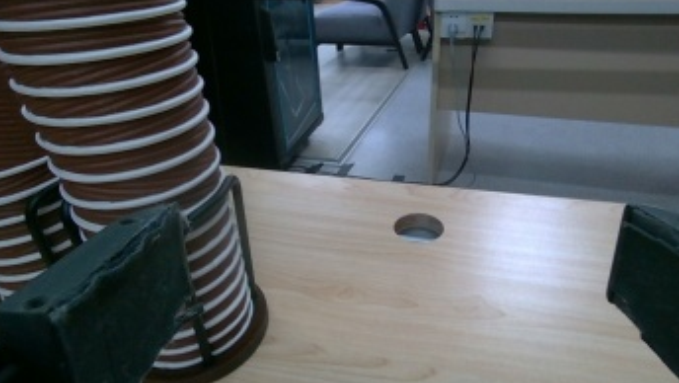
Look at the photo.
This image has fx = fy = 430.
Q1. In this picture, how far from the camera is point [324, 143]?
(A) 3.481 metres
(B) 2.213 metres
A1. (B)

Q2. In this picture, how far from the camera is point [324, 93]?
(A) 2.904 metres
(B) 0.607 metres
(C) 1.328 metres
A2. (A)

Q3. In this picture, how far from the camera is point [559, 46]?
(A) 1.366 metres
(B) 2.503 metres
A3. (A)

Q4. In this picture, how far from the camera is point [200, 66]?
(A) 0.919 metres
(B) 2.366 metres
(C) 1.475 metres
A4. (C)

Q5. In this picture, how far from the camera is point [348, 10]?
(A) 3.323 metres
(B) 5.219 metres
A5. (A)

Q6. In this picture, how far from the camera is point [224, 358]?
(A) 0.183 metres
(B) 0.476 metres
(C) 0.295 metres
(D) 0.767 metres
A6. (C)

